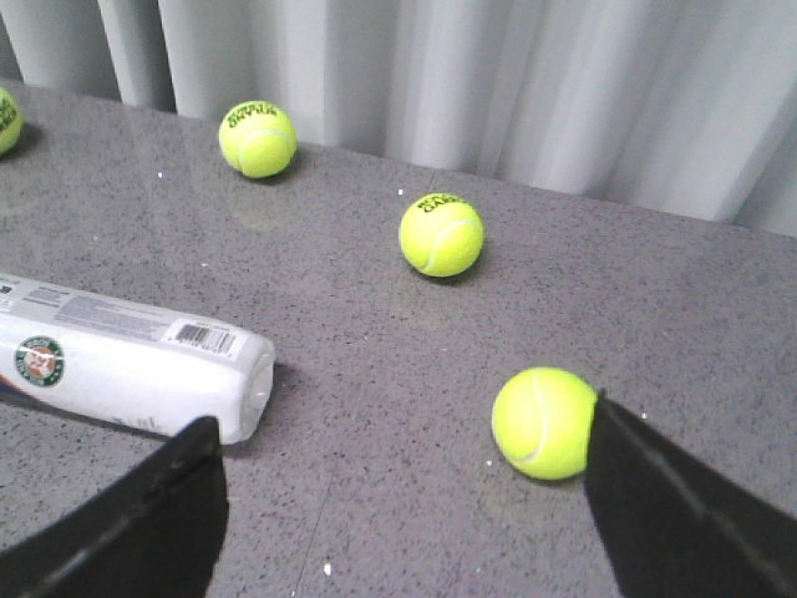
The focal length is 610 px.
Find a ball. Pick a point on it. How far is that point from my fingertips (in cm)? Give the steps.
Where the fingertips would meet: pixel (406, 451), depth ~ 11.7 cm
Ball: pixel (543, 410), depth ~ 35.0 cm
Ahead = object depth - fingertip depth = 35.0 - 11.7 = 23.3 cm
Right of the fingertips ~ 8.0 cm
Down from the fingertips ~ 3.9 cm
Straight-line distance = sqrt(ahead**2 + right**2 + down**2) = sqrt(23.3**2 + 8.0**2 + 3.9**2) = 24.9 cm
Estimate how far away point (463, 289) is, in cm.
49.9
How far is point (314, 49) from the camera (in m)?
0.562
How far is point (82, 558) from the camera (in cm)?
7.1
